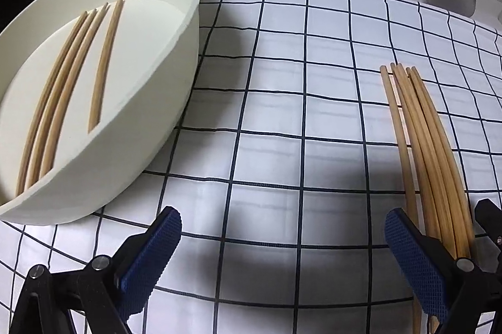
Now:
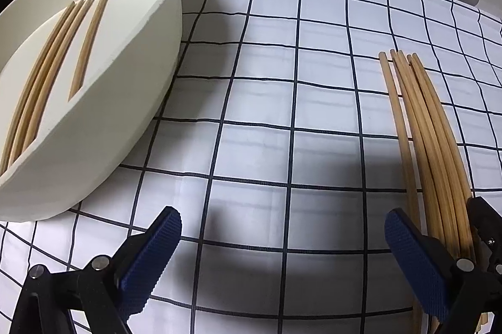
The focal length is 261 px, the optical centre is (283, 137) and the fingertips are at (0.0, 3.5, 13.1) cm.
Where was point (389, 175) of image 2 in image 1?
[391, 178]
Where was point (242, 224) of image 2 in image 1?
[260, 223]
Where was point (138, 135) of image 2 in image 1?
[161, 144]
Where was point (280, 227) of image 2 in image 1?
[294, 225]
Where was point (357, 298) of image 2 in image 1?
[363, 288]
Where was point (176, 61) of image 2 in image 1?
[194, 75]
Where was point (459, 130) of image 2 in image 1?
[454, 137]
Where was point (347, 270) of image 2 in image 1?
[353, 264]
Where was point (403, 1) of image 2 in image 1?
[403, 15]
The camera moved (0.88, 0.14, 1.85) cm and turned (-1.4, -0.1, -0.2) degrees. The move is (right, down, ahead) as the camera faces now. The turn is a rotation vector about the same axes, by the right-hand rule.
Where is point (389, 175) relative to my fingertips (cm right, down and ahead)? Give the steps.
Same point in image 1: (391, 178)
Lens distortion: small
Corrected for the turn = (391, 178) rotated by (1.4, 0.1, 0.2) degrees = (391, 172)
Disparity in y = 172 - 175 = -3 px, too small to triangulate
Depth by eye: about 16.2 cm
Right of the camera: about 7.1 cm
Down from the camera: about 2.5 cm
From the fingertips = (right, down, depth) - fingertips = (7.1, 2.5, 16.2) - (0.0, 3.5, 13.1) = (7.1, -1.0, 3.1) cm
Would the fingertips close on that exact spot? no
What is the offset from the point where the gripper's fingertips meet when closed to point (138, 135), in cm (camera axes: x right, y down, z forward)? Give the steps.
Same point in image 1: (161, 144)
Lens distortion: too large to triangulate
Depth by eye: about 14.7 cm
Right of the camera: about -9.2 cm
Down from the camera: about -0.1 cm
From the fingertips = (right, down, depth) - fingertips = (-9.2, -0.1, 14.7) - (0.0, 3.5, 13.1) = (-9.2, -3.6, 1.6) cm
Would the fingertips close on that exact spot? no
